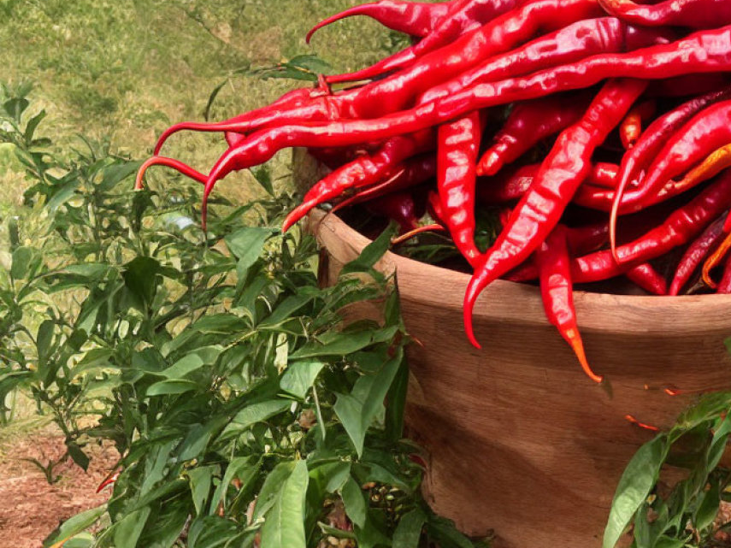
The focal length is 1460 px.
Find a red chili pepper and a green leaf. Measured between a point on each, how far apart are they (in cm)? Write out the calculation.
Red chili pepper: pixel (551, 189), depth ≈ 65.9 cm
Green leaf: pixel (365, 402), depth ≈ 62.7 cm
Gap in the image plane ≈ 12.4 cm
Depth gap = 65.9 - 62.7 = 3.2 cm
Straight-line distance = √(gap in the image plane² + depth gap²) = √(12.4² + 3.2²) = 12.8 cm
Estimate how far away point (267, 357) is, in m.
0.647
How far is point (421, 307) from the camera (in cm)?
65.8
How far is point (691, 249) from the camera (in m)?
0.674
